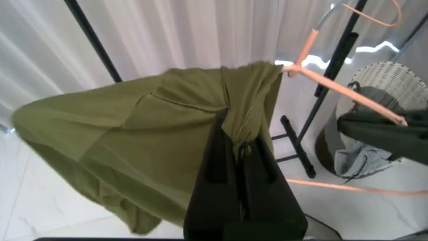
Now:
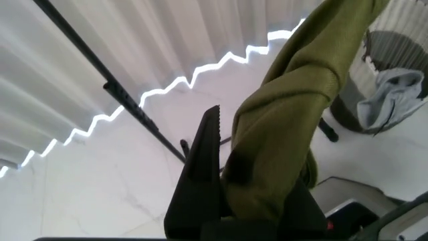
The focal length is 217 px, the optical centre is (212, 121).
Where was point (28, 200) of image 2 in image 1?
[10, 166]
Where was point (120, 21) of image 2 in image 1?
[139, 20]
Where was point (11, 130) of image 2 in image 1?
[10, 96]
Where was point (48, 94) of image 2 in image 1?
[54, 71]
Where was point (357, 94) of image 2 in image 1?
[340, 142]
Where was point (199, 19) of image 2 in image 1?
[214, 34]
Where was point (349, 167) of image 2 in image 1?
[319, 205]
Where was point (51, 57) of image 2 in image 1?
[66, 38]
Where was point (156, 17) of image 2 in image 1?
[174, 24]
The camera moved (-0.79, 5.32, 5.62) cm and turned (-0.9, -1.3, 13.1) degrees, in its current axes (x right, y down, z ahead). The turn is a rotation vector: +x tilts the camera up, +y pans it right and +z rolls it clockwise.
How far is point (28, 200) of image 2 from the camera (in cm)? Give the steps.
Same point in image 1: (10, 166)
Lens distortion: small
Without the rotation = (10, 166) rotated by (0.9, 1.3, -13.1) degrees = (34, 205)
Shift in x = 34 - 28 = 6 px, too small to triangulate
Estimated depth ≈ 132.2 cm
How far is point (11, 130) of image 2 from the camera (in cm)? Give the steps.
Same point in image 1: (10, 96)
Lens distortion: small
Without the rotation = (10, 96) rotated by (0.9, 1.3, -13.1) degrees = (18, 138)
Shift in y = 138 - 130 = 8 px, too small to triangulate
Estimated depth ≈ 131.0 cm
